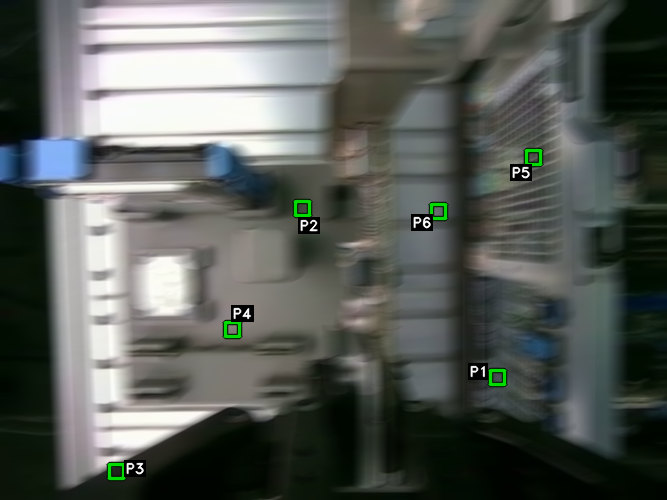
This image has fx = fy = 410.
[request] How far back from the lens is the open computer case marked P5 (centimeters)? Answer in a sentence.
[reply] The distance between the lens and the open computer case marked P5 is 24.0 cm.
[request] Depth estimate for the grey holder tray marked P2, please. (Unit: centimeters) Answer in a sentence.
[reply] Relative to the camera, the grey holder tray marked P2 sits at a depth of 35.7 cm.
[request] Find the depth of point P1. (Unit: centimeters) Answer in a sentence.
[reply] Looking through the camera, point P1 is about 34.7 cm away.
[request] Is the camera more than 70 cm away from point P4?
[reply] No.
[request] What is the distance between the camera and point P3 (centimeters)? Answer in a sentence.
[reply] From the viewpoint of this photo, point P3 is 7.9 cm away.
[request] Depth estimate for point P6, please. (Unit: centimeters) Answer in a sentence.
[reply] Measured from the camera, point P6 is 36.1 cm away.
